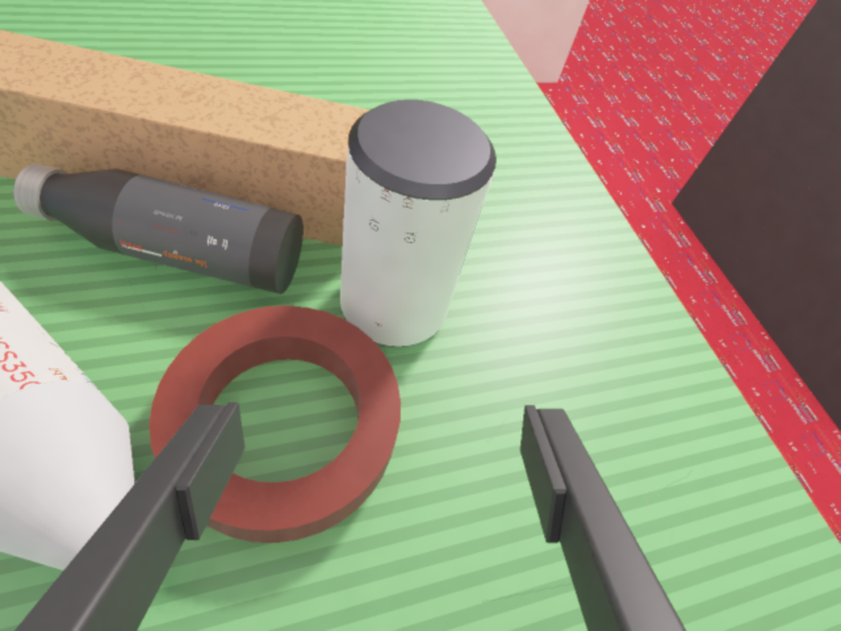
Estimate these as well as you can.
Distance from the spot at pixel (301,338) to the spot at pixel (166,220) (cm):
9.7 cm
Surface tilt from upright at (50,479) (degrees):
63°
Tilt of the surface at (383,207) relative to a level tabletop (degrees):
90°
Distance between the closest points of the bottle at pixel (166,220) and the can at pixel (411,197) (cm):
3.2 cm
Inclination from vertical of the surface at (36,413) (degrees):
69°
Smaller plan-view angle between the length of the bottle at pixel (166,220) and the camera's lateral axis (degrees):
11°
